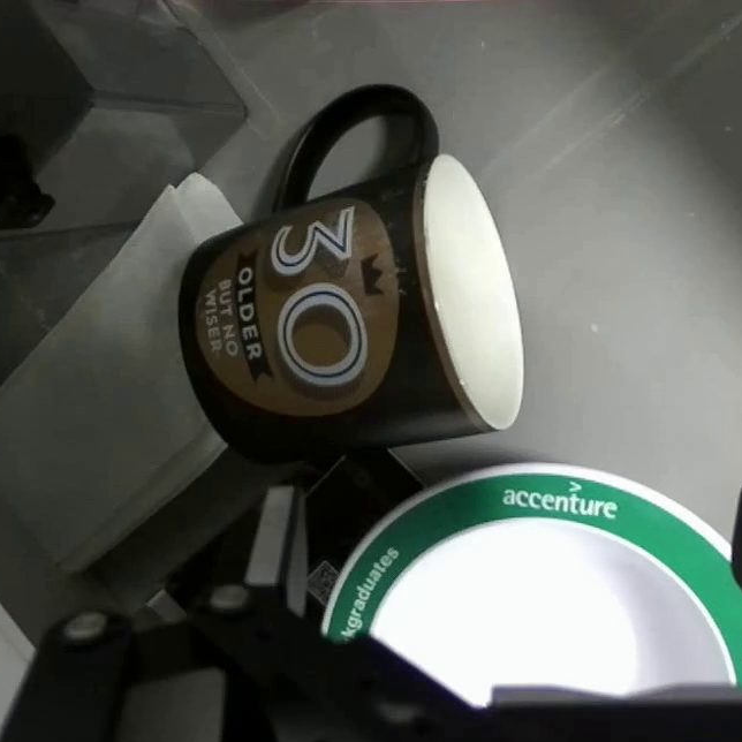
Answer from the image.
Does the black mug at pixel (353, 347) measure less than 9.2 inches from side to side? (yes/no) Yes.
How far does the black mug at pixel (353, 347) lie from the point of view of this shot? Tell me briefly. In camera coordinates, the black mug at pixel (353, 347) has a depth of 9.1 inches.
